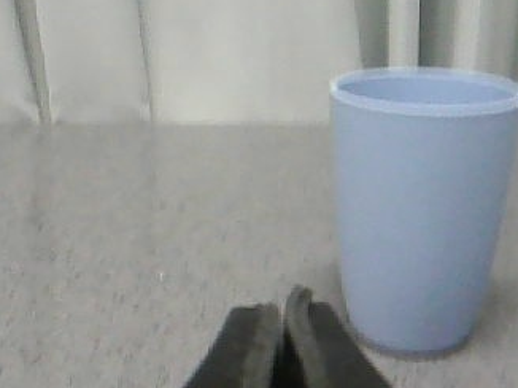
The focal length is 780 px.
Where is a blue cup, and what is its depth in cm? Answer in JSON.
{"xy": [425, 205], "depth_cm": 29.7}
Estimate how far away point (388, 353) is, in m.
0.33
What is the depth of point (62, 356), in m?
0.32
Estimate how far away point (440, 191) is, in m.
0.29
